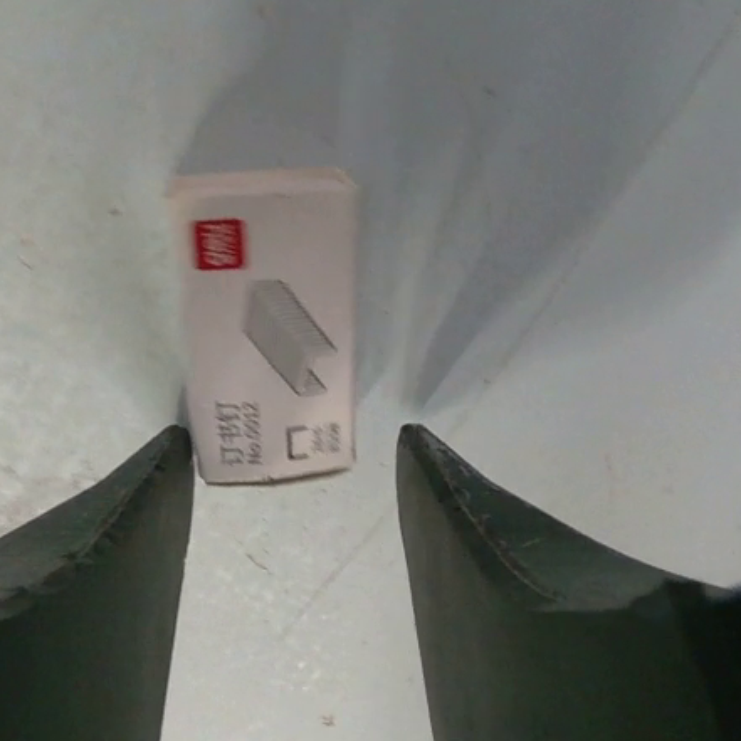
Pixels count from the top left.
**Question:** What lateral offset do the fingertips have to make up to be aligned with the red logo? A rough figure will do.
**Answer:** left by 12 mm

**Question:** How far must the jaws travel forward to reach the level of the red logo? A rough figure will do.
**Answer:** around 9 mm

